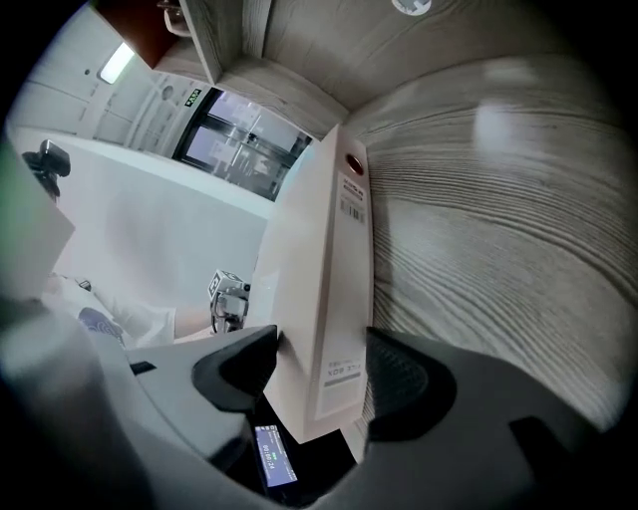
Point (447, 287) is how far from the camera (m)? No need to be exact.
Depth: 0.07 meters.
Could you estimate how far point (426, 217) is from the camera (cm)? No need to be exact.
Roughly 10 centimeters from the viewpoint.
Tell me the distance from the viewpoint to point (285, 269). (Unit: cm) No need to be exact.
About 12 centimeters.
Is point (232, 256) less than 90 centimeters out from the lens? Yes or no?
yes
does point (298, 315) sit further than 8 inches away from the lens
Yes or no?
no
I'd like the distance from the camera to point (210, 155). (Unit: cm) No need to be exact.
Point (210, 155) sits about 220 centimeters away.
